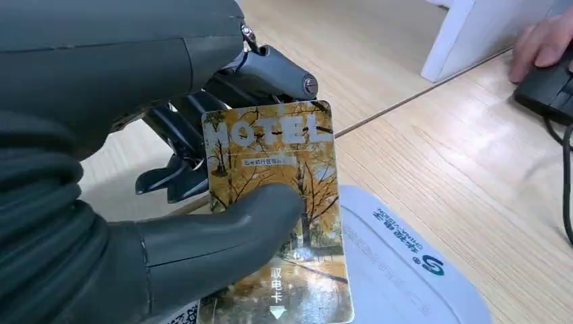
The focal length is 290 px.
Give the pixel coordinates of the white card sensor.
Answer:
[405, 271]

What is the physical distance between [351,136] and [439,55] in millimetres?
118

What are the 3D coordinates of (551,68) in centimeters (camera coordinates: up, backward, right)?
(6.8, -20.5, 18.7)

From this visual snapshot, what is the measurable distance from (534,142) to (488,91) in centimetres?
5.5

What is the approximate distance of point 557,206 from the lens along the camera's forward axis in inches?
5.87

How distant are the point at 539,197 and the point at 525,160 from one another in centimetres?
2.8

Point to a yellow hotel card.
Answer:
(320, 185)

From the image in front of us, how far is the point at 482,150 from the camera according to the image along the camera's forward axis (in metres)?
0.174

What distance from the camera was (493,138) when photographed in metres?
0.182

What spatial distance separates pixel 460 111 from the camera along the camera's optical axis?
0.198 m

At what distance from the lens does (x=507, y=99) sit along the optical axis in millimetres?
213

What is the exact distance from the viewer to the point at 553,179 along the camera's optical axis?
0.161m

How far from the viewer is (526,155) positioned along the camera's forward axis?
6.85 inches

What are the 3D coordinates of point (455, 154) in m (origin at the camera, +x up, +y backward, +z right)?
(0.005, -0.170, 0.097)

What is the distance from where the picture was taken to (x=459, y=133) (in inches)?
7.19

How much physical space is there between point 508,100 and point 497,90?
0.038 feet
